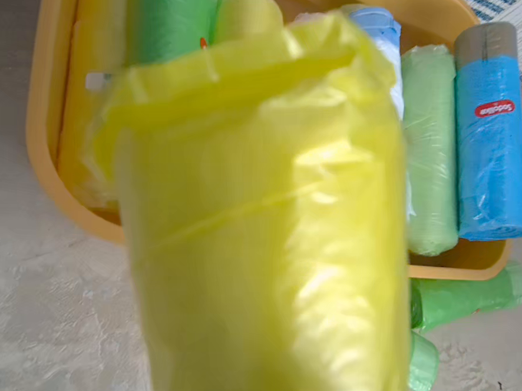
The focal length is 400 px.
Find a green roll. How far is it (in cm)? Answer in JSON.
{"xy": [426, 63], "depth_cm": 29.3}
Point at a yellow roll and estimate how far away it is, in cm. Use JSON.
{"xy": [101, 53], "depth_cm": 21.5}
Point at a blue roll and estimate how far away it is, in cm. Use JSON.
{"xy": [489, 95], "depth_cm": 27.4}
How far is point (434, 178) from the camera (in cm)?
27.5
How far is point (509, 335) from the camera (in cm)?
41.5
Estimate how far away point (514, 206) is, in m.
0.26
